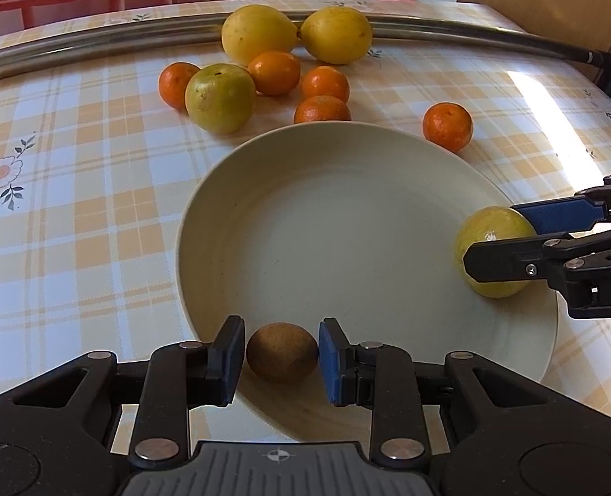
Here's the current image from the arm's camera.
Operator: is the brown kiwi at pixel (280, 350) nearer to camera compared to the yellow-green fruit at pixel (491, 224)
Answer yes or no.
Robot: yes
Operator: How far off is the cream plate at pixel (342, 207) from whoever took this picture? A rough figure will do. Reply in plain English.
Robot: It's about 24 cm away.
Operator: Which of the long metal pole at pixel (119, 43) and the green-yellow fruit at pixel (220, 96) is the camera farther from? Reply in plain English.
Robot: I'd go with the long metal pole.
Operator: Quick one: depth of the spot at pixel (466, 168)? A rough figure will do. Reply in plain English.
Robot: I'd say 25 cm.
